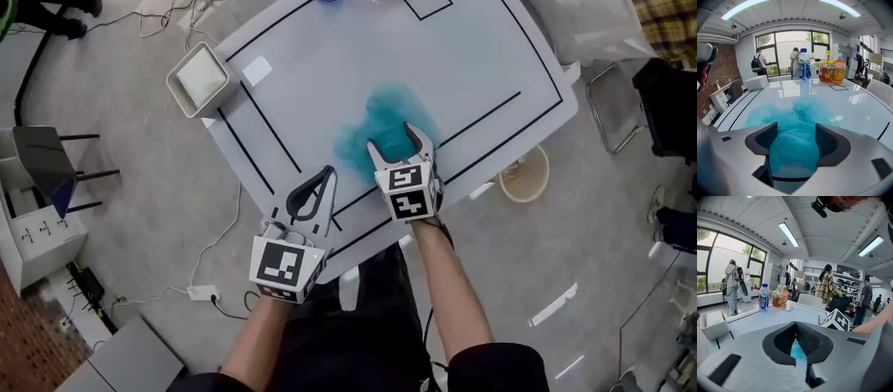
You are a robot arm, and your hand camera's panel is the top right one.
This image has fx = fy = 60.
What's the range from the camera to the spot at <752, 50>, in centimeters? 174.9
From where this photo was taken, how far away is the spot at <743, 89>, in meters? 2.487
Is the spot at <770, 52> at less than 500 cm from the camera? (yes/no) Yes
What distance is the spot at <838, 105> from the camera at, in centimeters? 16.3
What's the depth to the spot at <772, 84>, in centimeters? 38.7
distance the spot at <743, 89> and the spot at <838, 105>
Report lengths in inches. 149.2
